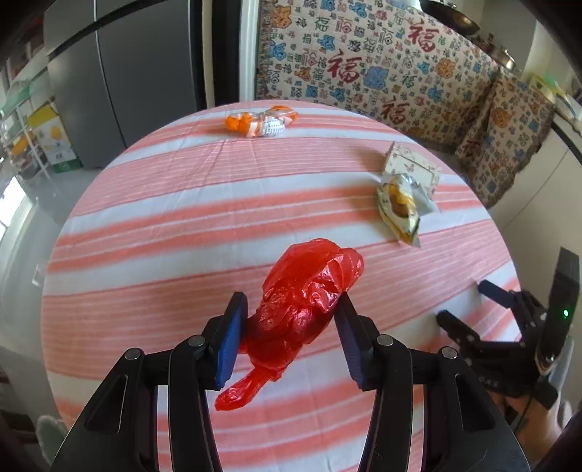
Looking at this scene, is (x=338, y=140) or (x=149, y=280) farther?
(x=338, y=140)

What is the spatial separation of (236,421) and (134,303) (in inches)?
4.52

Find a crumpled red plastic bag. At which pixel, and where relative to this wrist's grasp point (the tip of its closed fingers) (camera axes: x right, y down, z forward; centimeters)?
(306, 298), offset (0.8, -0.9, -3.6)

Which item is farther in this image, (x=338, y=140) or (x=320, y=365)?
(x=338, y=140)

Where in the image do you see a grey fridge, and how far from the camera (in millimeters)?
[127,80], 474 millimeters

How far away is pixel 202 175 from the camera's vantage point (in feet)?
0.719

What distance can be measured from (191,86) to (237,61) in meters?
0.183

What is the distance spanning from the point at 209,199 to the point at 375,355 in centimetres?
18.9

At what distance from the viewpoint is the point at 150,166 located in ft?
0.727

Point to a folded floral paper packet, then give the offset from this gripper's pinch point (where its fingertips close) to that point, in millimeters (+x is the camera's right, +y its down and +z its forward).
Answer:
(411, 165), offset (153, -126, 105)

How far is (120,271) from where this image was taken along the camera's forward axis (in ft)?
0.496

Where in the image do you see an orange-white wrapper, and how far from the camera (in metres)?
(260, 122), 0.246 metres

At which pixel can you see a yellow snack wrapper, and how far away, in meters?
(400, 209), 0.187 meters

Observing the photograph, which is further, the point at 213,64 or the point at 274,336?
the point at 213,64

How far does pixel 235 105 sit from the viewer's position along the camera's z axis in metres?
0.320

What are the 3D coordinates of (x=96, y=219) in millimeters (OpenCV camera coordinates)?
(-207, -21, 174)

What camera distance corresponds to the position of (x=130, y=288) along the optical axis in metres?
0.145

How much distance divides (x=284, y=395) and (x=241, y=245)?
12.0 centimetres

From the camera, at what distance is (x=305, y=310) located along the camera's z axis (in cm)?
9.4

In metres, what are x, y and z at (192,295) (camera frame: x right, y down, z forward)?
(-0.071, 0.042, 0.152)

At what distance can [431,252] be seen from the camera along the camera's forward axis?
0.200 metres

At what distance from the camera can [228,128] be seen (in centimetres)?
24.2
